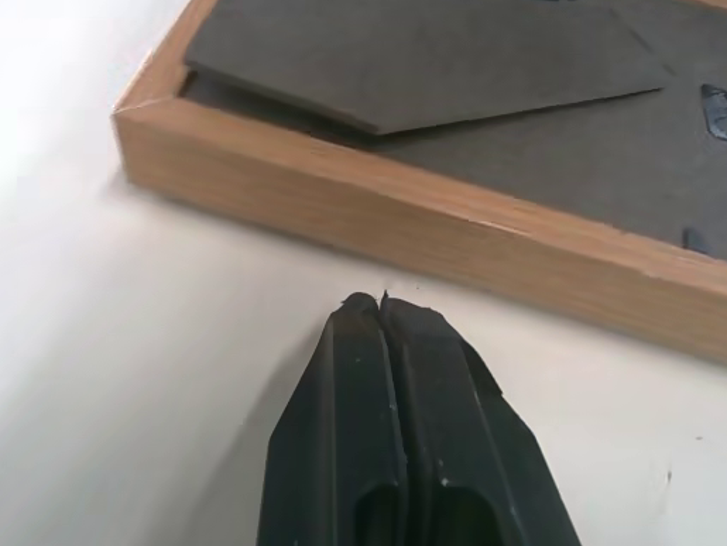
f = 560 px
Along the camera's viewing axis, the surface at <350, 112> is 3.9 in out.
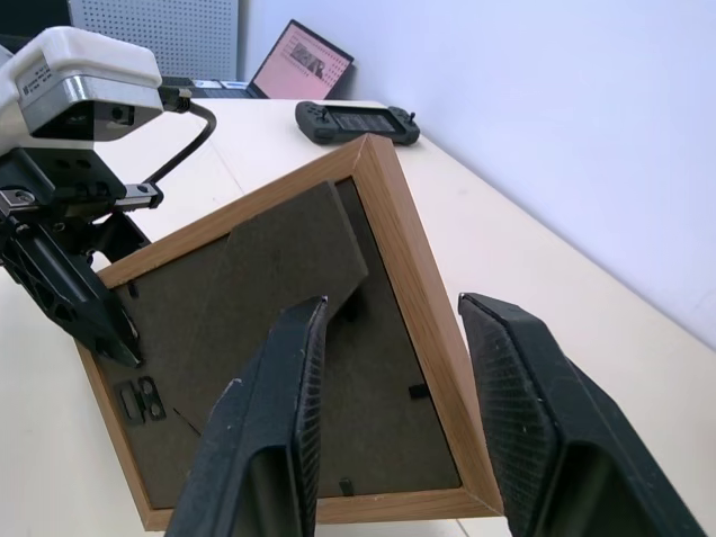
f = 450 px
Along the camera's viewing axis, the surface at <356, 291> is 5.6 in out.
